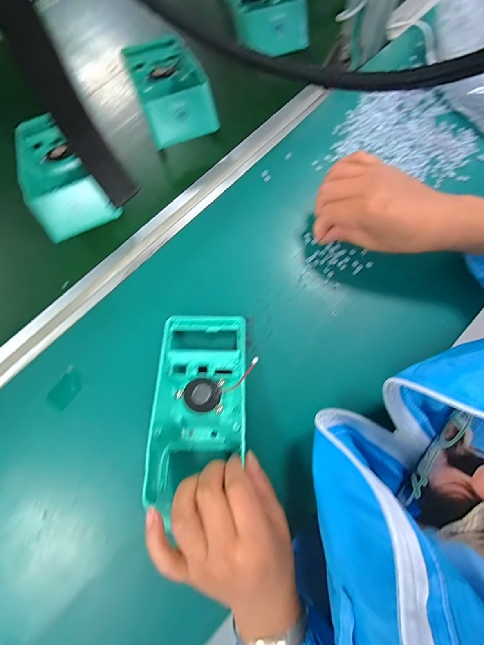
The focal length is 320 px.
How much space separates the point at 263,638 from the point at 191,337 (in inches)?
9.94

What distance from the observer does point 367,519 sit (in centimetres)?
21.1

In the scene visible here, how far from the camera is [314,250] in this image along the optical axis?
357 millimetres

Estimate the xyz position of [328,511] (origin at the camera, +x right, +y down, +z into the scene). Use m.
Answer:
(0.062, 0.135, 0.229)

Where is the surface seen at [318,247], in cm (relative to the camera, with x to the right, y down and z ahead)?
(8.5, -8.4, 35.7)

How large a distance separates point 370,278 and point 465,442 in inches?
7.06

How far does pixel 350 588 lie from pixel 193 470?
0.16m

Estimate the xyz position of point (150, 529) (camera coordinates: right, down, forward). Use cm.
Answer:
(-6.5, 14.7, 22.8)

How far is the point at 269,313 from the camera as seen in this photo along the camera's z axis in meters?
0.35

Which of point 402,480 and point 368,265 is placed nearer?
point 402,480

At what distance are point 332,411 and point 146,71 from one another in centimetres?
47.3

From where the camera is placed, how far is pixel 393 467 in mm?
266

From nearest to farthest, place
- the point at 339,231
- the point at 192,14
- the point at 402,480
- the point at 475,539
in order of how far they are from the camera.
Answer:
the point at 475,539 < the point at 402,480 < the point at 339,231 < the point at 192,14

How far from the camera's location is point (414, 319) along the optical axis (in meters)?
0.34

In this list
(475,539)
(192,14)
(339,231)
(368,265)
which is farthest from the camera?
(192,14)

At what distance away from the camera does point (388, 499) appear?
19.4cm

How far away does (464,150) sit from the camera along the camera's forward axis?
38.7 centimetres

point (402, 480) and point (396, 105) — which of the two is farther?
point (396, 105)

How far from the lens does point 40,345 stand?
1.085 feet

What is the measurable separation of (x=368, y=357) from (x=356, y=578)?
0.20 meters

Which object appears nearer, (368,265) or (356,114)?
(368,265)

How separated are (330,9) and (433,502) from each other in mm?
655

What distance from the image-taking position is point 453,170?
0.38m
